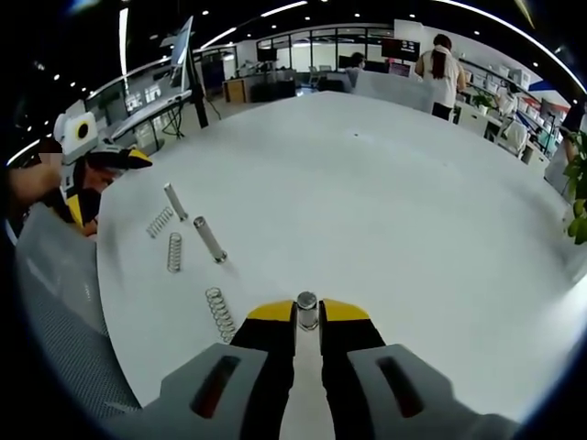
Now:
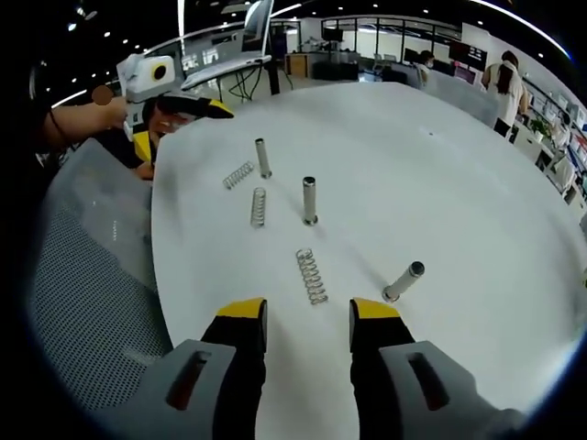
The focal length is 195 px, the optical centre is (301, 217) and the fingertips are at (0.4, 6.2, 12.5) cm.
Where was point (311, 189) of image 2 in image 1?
[203, 228]
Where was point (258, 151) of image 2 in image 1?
[169, 197]
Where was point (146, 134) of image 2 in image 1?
[76, 198]
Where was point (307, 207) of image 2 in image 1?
[209, 246]
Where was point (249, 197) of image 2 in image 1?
[167, 243]
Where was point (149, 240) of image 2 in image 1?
[100, 294]
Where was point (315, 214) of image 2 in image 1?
[221, 251]
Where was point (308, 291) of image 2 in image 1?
[219, 329]
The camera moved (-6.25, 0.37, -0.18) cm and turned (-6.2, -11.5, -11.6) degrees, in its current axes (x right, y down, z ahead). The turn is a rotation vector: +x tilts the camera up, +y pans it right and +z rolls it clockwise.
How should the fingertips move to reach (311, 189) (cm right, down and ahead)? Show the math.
Same point in image 1: (203, 228)
Lens distortion: too large to triangulate
Estimated depth: about 17.5 cm
Right of the camera = (x - centre x) * depth / focal length = (311 - 301) * 17.5 / 195 = 0.9 cm
Down from the camera = (y - centre y) * depth / focal length = (189 - 217) * 17.5 / 195 = -2.5 cm
From the fingertips = (right, down, depth) - fingertips = (0.9, -2.5, 17.5) - (0.4, 6.2, 12.5) = (0.5, -8.7, 5.0) cm
Between the fingers? no
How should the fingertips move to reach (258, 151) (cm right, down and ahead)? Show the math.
Same point in image 1: (169, 197)
Lens distortion: too large to triangulate
Estimated depth: about 23.8 cm
Right of the camera: about -5.6 cm
Down from the camera: about -8.5 cm
From the fingertips = (right, down, depth) - fingertips = (-5.6, -8.5, 23.8) - (0.4, 6.2, 12.5) = (-6.0, -14.7, 11.3) cm
Between the fingers? no
